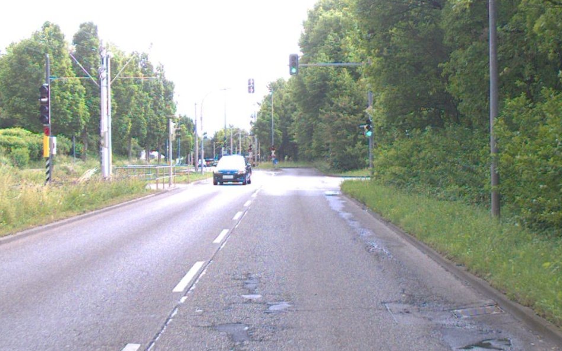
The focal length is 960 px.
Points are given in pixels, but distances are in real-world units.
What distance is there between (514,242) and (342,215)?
1137 cm

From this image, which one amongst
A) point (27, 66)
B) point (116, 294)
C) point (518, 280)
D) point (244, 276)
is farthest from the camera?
point (27, 66)

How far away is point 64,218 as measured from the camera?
70.7 feet

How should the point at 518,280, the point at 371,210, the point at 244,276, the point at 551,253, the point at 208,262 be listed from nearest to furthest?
the point at 518,280 < the point at 551,253 < the point at 244,276 < the point at 208,262 < the point at 371,210

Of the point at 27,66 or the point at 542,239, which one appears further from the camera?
the point at 27,66

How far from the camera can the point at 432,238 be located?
613 inches

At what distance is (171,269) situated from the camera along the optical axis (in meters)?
13.1

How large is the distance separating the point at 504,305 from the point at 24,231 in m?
10.8

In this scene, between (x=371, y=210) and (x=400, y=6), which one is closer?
(x=371, y=210)

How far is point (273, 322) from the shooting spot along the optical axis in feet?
29.6

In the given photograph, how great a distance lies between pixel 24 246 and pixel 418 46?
1746 centimetres

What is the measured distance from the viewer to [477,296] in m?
10.6

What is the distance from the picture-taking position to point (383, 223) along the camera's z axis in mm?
21846

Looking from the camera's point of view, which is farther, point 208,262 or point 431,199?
point 431,199

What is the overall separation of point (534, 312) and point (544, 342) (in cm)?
88

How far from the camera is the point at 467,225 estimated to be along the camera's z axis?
624 inches

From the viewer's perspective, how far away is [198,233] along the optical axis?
1938 centimetres

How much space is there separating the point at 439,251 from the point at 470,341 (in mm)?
6431

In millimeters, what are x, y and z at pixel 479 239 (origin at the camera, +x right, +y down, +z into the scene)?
(2995, 912, 14390)

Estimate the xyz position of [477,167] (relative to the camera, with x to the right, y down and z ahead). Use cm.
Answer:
(451, -18, 2183)

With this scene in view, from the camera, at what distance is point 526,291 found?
31.2 feet

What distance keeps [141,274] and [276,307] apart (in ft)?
10.9

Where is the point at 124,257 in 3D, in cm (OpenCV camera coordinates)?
(-238, 118, 1471)
